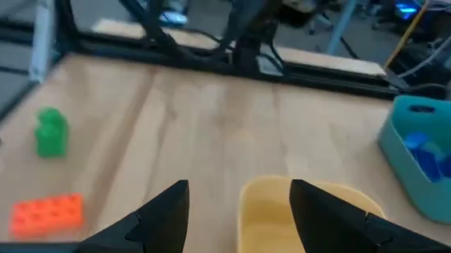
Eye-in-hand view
Operator: If the green block at (51, 131) were dragged vertically to the bottom of the photo, would the bottom-left quarter contain it?
(A) no
(B) yes
Robot: (B)
Operator: If you cut the photo in half but wanted to keep the orange block at (46, 215), which half would you throw away, left or right?
(A) right
(B) left
Robot: (A)
